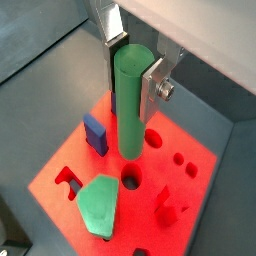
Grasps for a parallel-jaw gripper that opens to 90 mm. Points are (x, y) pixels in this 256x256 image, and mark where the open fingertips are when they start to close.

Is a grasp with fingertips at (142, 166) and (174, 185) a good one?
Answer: No

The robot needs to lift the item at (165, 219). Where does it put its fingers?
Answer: [[157, 231], [175, 184]]

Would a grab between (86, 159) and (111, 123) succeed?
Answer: Yes

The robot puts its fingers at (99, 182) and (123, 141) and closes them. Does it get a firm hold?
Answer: No

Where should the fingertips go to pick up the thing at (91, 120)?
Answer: [[77, 150], [116, 131]]

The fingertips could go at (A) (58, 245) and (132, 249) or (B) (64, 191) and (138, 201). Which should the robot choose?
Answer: B

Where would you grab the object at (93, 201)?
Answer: [[75, 227], [128, 188]]

